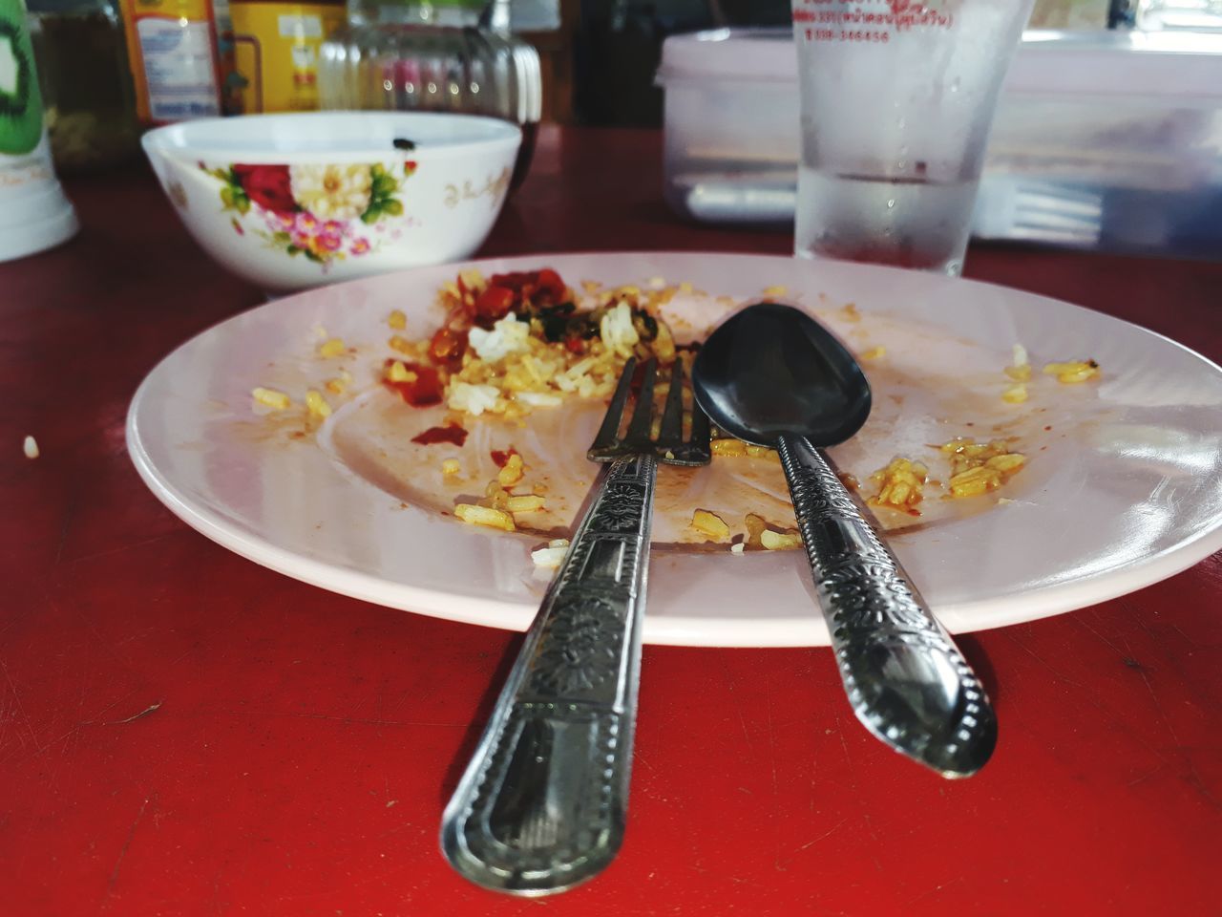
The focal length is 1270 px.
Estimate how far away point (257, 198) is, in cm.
40.8
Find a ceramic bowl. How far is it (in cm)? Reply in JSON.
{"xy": [334, 188], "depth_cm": 41.0}
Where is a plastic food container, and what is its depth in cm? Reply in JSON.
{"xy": [731, 123], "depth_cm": 55.1}
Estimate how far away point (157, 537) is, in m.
0.301
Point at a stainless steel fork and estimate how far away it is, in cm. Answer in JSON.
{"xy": [573, 679], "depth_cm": 20.5}
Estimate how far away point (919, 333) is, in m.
0.388
